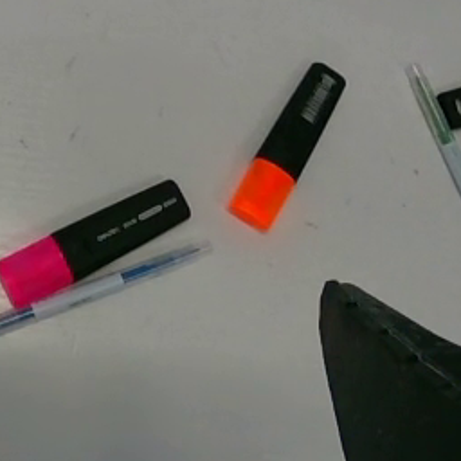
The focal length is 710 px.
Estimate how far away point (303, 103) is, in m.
0.398
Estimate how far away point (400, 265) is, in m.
0.409
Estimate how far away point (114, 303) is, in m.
0.369
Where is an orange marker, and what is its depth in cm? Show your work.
Position in the image: (271, 179)
Endpoints: (269, 134), (308, 156)
Size in the image = sqrt((308 - 269)^2 + (156 - 134)^2) = 45 px
Real size: about 2.5 cm
Distance = focal length * real size / size in the image = 710 * 2.5 / 45 = 39.4 cm
